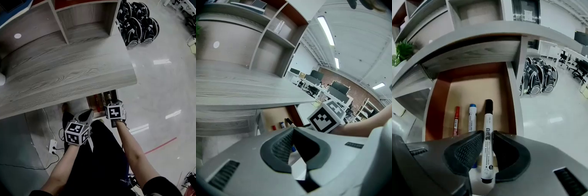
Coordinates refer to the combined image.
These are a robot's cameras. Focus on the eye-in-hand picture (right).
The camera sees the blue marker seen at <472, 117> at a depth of 14 centimeters.
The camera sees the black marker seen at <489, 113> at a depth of 13 centimeters.
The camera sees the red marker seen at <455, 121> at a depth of 14 centimeters.
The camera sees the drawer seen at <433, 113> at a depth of 12 centimeters.
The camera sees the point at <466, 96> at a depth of 17 centimeters.
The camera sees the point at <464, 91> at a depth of 18 centimeters.
